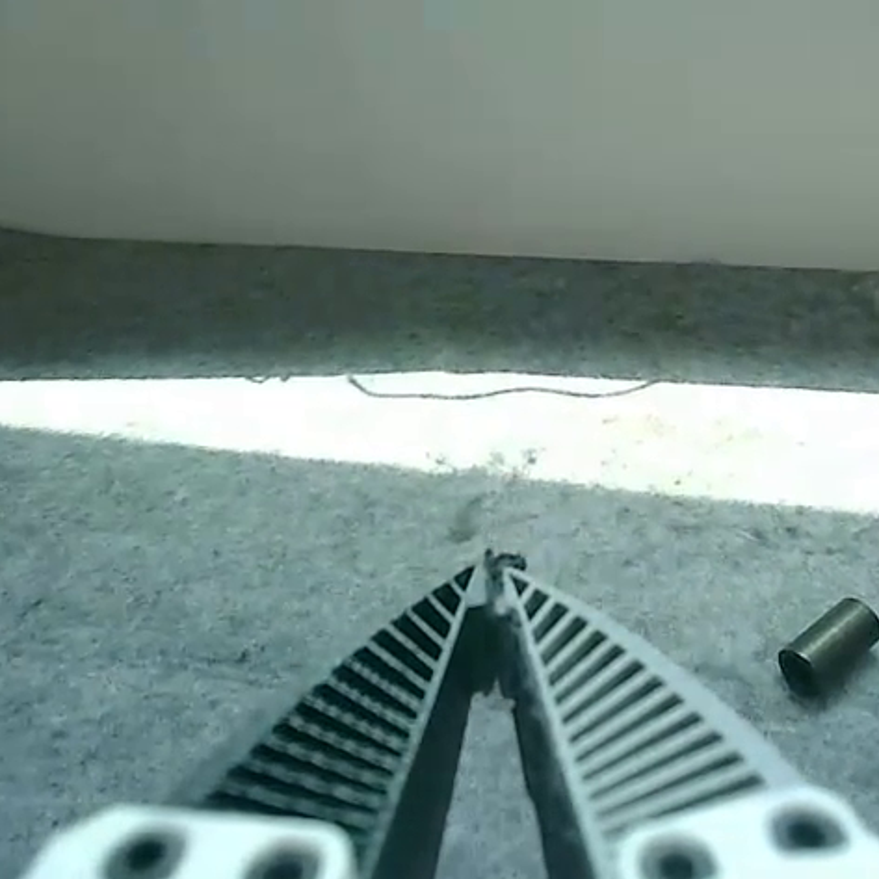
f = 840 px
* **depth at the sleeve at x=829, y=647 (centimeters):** 27.7
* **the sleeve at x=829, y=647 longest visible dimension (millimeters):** 39
